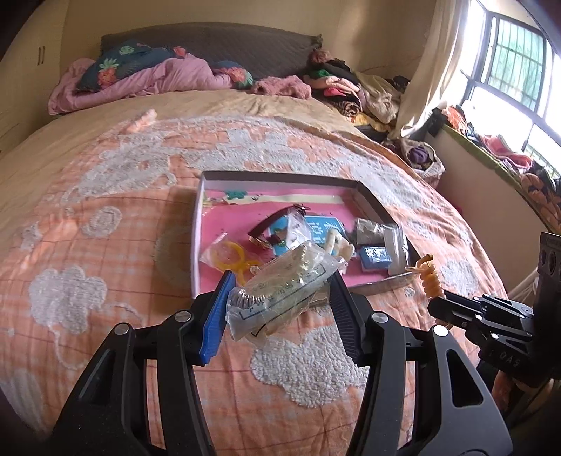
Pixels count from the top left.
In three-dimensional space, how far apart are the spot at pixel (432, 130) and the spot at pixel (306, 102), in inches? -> 49.0 in.
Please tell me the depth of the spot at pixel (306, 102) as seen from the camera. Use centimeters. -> 121.8 cm.
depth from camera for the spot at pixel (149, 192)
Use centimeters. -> 30.1 cm.
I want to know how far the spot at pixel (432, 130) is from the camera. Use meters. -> 1.463 m.
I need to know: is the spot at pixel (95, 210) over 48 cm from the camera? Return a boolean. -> False
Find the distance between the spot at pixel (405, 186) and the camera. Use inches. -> 20.8 in.
